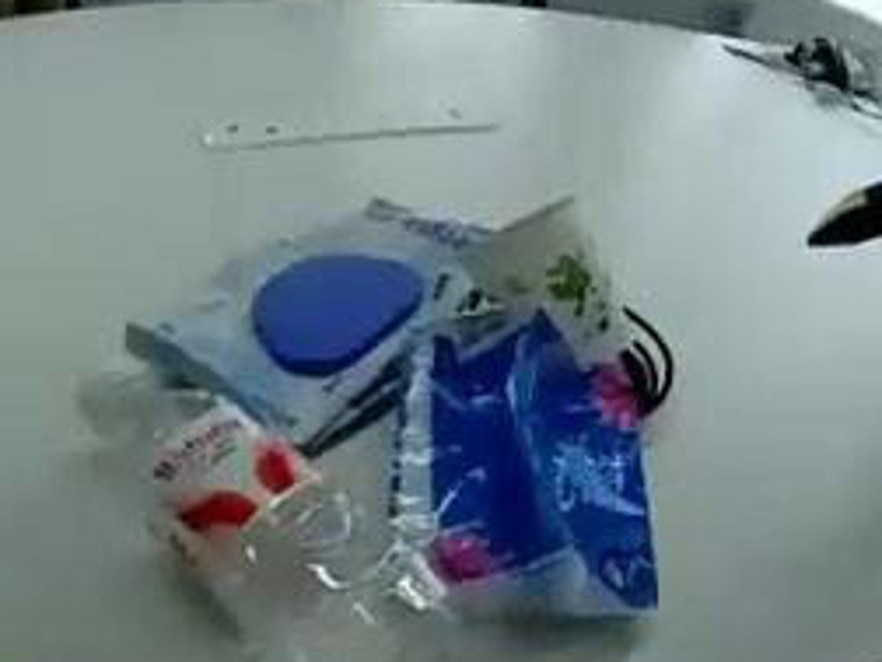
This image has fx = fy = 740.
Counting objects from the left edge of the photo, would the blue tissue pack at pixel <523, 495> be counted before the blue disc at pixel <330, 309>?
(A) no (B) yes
(A) no

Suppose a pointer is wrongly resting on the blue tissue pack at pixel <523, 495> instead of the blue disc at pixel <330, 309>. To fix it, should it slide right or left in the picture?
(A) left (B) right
(A) left

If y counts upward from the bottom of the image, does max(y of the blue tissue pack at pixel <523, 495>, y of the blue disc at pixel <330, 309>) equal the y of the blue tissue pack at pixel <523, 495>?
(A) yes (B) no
(B) no

